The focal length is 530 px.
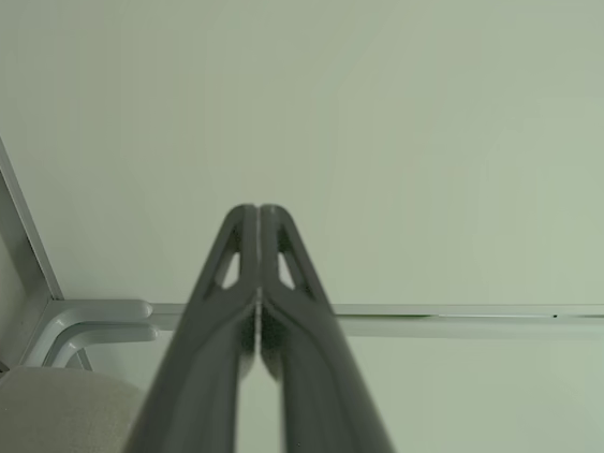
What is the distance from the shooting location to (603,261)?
0.834 meters

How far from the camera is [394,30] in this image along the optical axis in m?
0.656

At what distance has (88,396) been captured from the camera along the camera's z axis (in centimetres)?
70.1

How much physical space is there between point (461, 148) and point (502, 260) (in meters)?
0.214

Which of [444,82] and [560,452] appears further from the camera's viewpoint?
[560,452]

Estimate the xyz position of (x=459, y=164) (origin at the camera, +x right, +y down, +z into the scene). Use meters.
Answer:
(0.217, -0.086, 0.748)

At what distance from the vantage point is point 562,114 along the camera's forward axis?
0.699 m

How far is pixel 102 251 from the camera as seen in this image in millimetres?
853

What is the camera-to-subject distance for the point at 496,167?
75.0cm

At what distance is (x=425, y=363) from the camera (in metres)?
0.915

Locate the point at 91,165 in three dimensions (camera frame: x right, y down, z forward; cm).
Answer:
(-31.4, -9.2, 75.8)

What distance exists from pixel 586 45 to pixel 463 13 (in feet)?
0.491

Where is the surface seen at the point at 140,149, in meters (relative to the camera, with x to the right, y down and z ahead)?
(-0.235, -0.114, 0.748)

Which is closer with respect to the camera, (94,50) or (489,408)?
(94,50)

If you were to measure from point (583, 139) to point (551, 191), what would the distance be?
0.083m

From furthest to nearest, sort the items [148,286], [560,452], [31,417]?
[560,452] > [148,286] > [31,417]

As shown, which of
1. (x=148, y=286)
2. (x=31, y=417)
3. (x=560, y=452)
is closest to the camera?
(x=31, y=417)

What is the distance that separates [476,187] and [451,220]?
6.3cm

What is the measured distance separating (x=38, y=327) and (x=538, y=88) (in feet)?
2.952

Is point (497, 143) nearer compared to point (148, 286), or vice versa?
point (497, 143)

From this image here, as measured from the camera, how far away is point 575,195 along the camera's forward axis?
767 millimetres

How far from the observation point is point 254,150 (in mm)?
757

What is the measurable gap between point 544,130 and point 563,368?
0.443 meters
